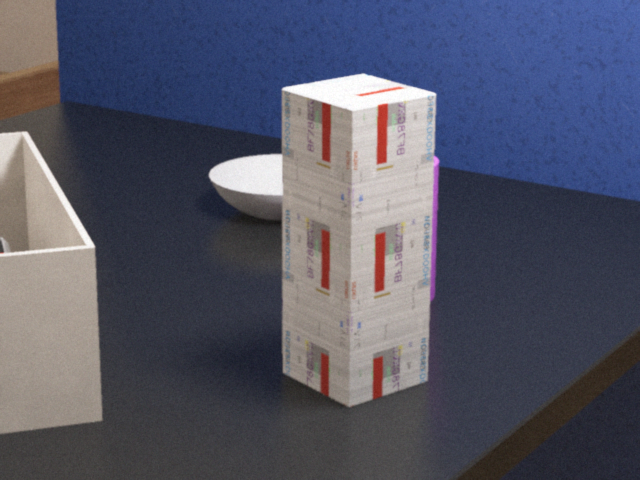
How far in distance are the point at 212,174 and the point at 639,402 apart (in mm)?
483

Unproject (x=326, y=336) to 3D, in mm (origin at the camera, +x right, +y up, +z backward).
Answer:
(4, -65, -1050)

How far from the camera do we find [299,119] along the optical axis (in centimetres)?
102.6

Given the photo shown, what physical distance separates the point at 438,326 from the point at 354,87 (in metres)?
0.233

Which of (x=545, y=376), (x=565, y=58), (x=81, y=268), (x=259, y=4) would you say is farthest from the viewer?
(x=259, y=4)

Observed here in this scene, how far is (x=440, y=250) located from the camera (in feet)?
4.442

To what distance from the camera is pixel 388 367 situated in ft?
3.475

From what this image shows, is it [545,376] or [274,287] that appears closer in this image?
[545,376]

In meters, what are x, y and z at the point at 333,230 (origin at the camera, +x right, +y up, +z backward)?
(0.009, 0.006, -1.020)

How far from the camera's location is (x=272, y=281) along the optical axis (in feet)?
4.193

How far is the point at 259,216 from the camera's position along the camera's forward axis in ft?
4.665

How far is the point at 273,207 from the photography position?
1.397 m

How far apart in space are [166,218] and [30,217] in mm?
203

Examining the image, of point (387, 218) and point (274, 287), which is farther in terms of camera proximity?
point (274, 287)

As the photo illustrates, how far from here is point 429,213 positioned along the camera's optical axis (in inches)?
41.19

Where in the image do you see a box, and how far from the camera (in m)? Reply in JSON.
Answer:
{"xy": [357, 235], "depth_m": 1.010}

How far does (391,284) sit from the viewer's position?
104.1 centimetres

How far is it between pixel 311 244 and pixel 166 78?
77.4cm
